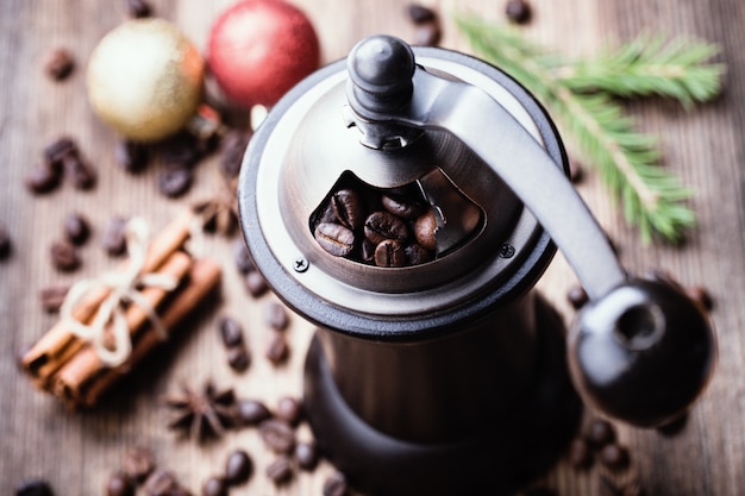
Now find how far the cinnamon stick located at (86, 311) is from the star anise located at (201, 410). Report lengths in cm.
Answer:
~5.0 centimeters
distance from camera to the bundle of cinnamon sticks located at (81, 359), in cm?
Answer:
Around 46.2 centimeters.
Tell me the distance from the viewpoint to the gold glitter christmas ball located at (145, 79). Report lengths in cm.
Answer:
Somewhere near 46.5 centimeters.
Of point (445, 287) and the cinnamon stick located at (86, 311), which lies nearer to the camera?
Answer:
Point (445, 287) is in front.
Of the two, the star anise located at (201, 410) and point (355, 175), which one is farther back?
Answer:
The star anise located at (201, 410) sits farther back.
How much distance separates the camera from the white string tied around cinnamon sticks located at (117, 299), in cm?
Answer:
About 46.2 centimeters.
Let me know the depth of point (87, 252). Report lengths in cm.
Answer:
Roughly 48.7 centimeters.
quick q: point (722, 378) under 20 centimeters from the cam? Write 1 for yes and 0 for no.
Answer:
0
